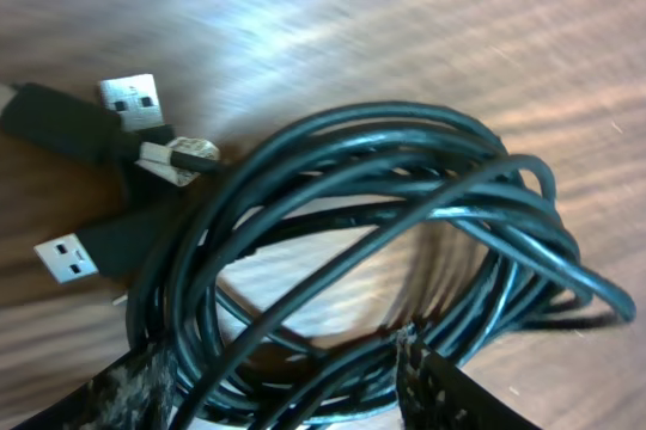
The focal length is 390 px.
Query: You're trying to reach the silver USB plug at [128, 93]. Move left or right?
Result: Pretty sure it's left.
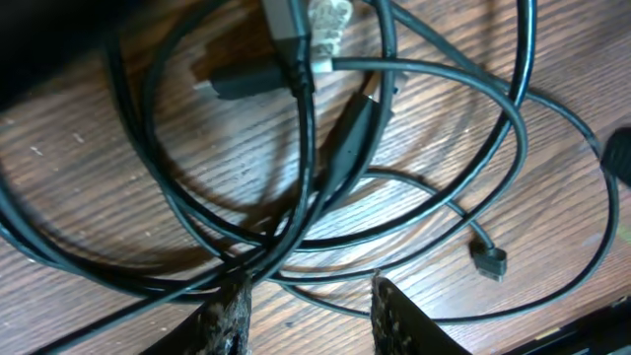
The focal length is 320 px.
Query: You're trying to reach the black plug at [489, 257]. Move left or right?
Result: Pretty sure it's right.
